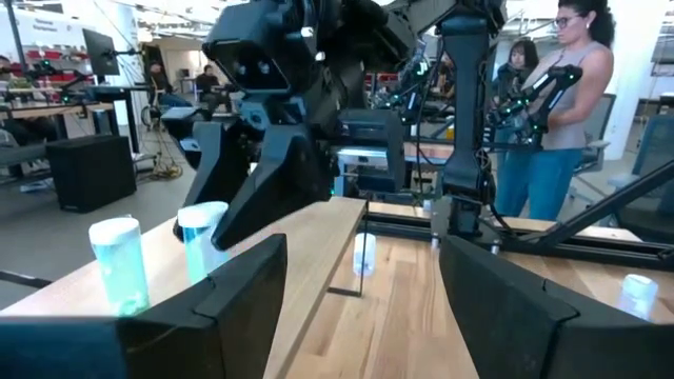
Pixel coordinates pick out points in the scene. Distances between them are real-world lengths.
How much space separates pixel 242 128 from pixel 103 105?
4096 millimetres

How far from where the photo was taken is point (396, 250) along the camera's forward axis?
2.060 ft

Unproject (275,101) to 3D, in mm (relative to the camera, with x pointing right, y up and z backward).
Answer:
(-40, 58, -216)

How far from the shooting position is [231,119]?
0.763 feet

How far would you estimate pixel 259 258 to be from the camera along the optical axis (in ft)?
0.275

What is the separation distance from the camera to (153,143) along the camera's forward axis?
441.6cm

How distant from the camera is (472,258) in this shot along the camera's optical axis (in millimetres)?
87

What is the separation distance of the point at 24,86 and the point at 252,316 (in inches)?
158.83

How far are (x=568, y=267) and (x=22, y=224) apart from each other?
3.418 metres

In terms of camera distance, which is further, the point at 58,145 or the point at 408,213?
the point at 58,145

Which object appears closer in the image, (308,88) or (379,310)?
(308,88)

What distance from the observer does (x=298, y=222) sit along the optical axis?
1.239ft

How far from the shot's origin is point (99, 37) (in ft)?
11.439

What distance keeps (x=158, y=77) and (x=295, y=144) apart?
5.035m

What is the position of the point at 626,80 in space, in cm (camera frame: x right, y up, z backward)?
(323.9, 126.3, -380.8)

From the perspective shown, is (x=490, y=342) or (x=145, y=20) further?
(x=145, y=20)

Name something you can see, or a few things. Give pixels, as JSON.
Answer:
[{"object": "person", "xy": [558, 117]}]

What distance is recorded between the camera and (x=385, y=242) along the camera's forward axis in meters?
0.655
